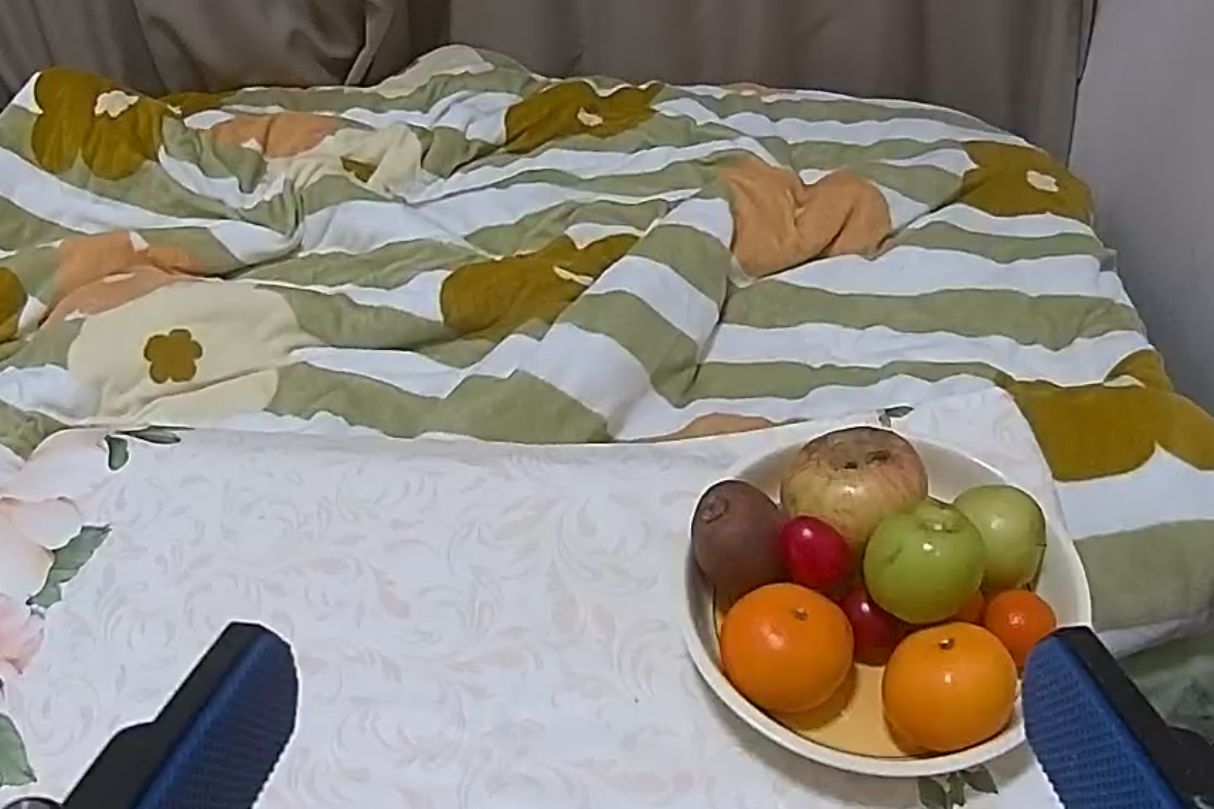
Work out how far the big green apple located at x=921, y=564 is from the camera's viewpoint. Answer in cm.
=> About 34.5 cm
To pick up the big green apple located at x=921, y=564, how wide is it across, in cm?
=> About 5.3 cm
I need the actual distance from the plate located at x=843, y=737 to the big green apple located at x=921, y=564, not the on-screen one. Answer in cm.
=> About 8.5 cm
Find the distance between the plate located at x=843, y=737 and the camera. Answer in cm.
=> About 35.6 cm
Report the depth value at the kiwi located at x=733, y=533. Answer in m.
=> About 0.380 m
